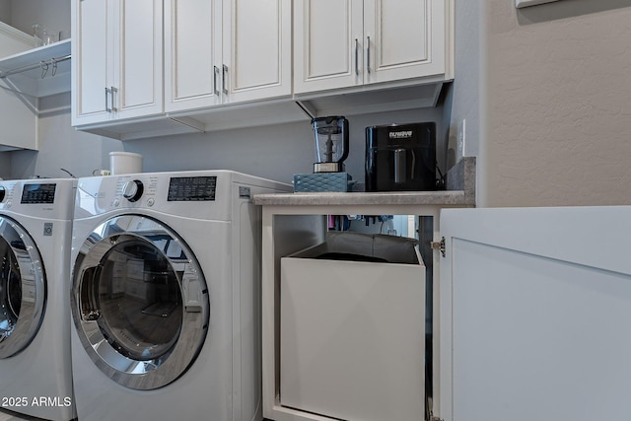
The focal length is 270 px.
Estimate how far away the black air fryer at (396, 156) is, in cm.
102.6
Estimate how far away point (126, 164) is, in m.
1.565
